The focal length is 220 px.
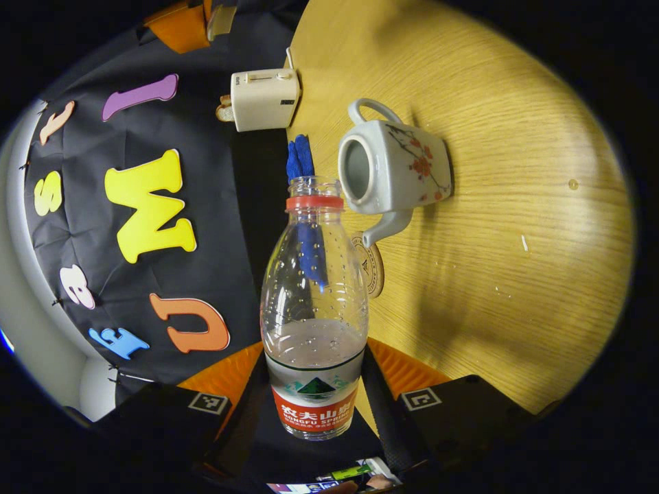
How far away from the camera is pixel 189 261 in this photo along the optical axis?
561 mm

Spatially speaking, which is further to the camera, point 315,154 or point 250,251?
point 250,251

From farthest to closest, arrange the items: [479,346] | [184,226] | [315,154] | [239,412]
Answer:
[184,226], [315,154], [479,346], [239,412]

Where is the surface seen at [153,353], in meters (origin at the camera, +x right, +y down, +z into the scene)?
(-0.731, 0.505, 0.589)

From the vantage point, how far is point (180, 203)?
0.51m

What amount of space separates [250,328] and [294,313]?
0.69 metres

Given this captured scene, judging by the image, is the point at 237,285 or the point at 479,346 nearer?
the point at 479,346

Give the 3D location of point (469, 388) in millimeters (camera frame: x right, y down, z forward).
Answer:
(60, 65, 58)

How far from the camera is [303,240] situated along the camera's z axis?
9.5cm

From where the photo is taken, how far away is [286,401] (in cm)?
9.1

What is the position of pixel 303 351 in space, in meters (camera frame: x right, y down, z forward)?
(-0.011, 0.053, 0.088)

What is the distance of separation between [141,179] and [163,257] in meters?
0.29

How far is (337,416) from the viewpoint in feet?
0.31

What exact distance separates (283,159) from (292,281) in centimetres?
59.9

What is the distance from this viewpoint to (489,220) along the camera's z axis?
0.360 ft

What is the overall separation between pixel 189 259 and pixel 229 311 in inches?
9.12

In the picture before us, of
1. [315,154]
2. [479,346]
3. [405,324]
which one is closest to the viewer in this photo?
[479,346]

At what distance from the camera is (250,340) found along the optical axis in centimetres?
67.4

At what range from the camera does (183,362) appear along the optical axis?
24.72 inches

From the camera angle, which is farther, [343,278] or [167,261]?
[167,261]

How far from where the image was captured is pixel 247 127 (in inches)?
18.25

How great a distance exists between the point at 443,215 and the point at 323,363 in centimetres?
13.9

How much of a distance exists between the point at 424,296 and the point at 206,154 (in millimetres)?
642
